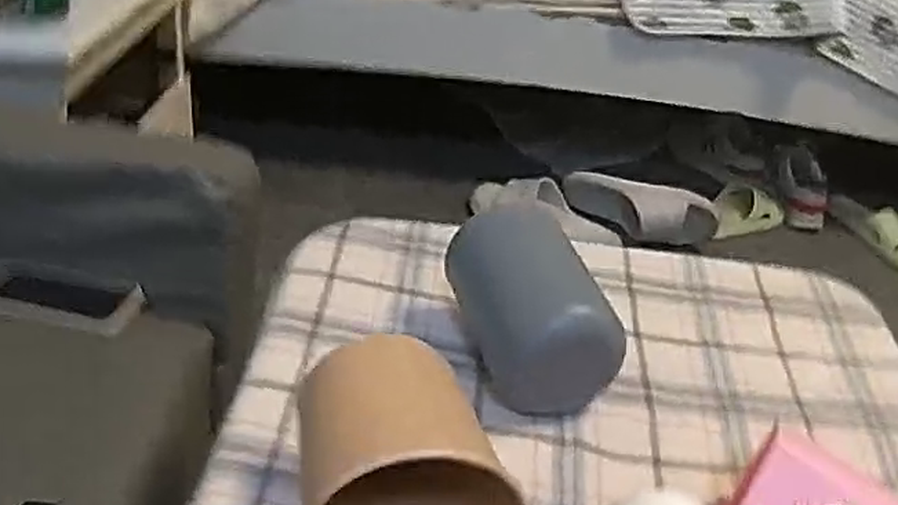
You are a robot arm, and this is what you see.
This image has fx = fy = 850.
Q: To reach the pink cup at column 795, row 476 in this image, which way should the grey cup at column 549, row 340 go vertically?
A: down
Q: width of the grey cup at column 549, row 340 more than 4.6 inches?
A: no
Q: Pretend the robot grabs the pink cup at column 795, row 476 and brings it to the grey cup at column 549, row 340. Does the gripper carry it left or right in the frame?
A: left
